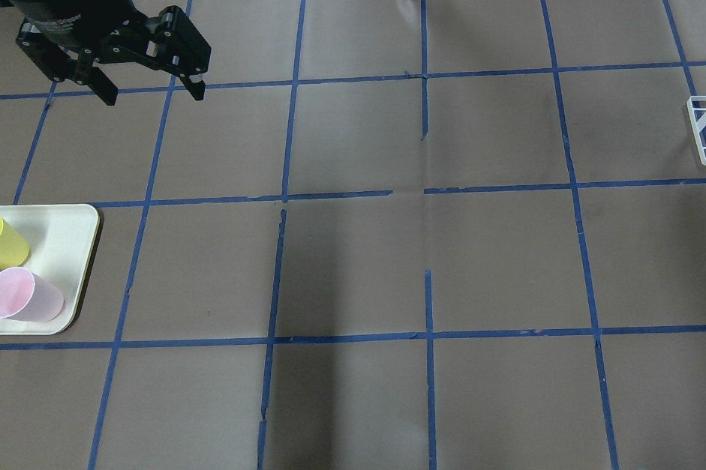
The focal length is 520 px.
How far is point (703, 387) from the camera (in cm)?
74.1
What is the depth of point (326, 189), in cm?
89.7
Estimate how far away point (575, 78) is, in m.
0.956
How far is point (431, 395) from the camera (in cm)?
74.9
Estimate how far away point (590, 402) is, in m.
0.737
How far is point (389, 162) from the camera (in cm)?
91.0
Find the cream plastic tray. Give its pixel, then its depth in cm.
(60, 238), 87.8 cm
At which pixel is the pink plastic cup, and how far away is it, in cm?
(18, 294), 80.8 cm
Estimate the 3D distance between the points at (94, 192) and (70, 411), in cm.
36.0
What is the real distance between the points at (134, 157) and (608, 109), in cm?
85.2
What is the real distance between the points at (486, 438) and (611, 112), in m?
0.581
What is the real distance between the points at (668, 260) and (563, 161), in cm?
22.7
